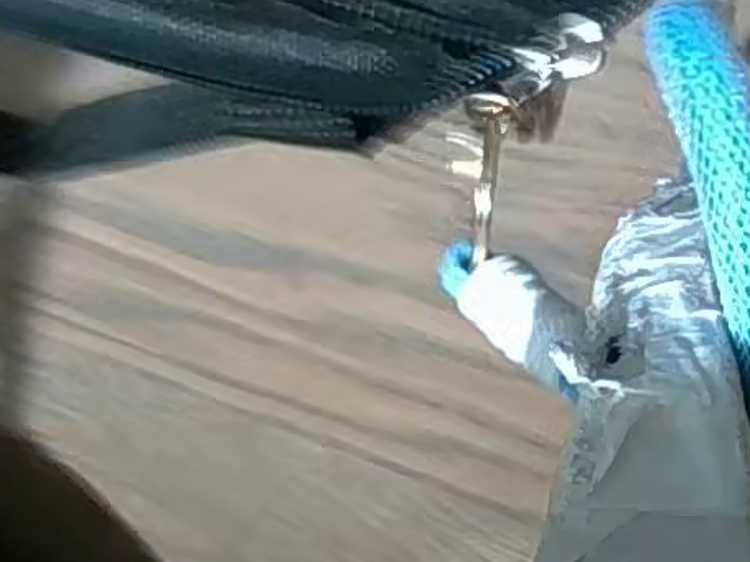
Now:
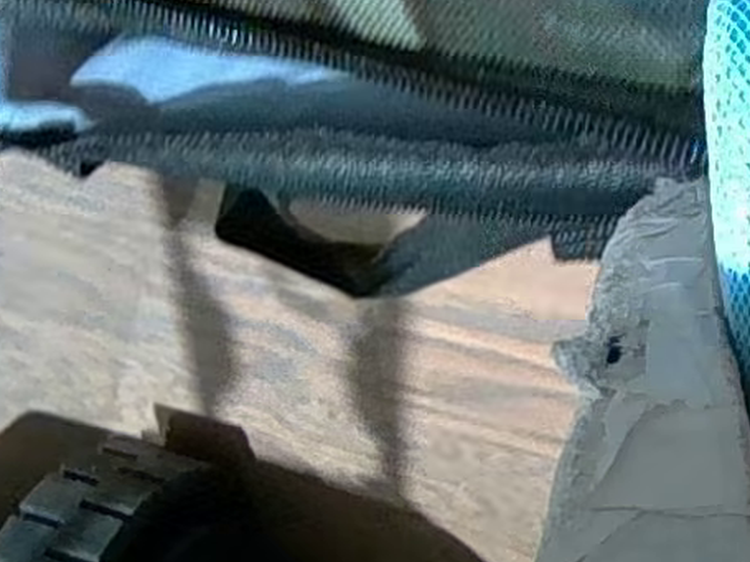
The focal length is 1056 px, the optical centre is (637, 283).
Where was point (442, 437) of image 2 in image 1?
[78, 357]
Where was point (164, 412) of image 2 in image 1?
out of view
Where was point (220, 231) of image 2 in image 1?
out of view
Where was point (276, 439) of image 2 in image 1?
out of view
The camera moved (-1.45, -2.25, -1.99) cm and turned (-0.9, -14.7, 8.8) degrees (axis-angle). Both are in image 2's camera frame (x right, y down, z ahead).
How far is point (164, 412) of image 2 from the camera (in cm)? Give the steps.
Match in image 1: out of view, so can't triangulate
Estimated depth: about 55.3 cm
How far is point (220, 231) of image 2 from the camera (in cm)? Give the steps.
Match in image 1: out of view, so can't triangulate
Estimated depth: about 44.5 cm
